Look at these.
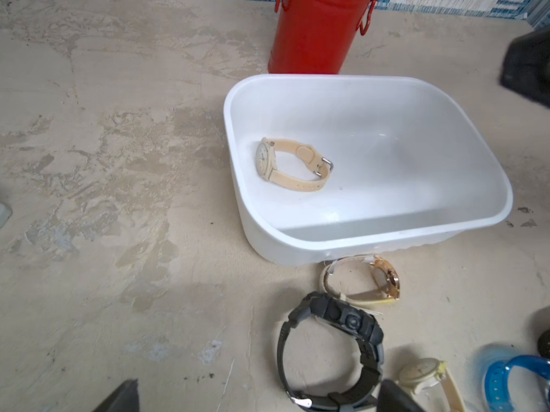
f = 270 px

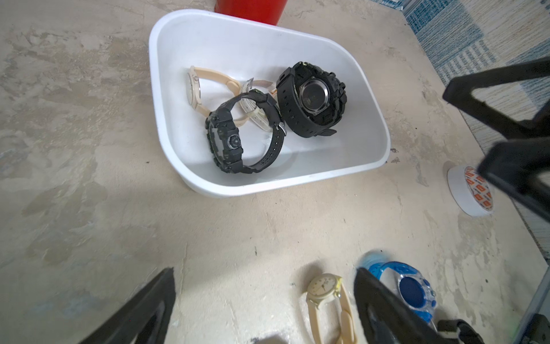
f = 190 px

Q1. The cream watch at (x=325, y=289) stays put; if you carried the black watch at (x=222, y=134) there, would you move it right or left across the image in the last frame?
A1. right

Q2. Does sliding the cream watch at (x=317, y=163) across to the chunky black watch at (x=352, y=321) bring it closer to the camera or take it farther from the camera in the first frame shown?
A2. closer

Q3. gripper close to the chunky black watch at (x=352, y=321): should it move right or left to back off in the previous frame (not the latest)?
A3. left

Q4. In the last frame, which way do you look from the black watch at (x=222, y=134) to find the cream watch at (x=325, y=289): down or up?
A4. down

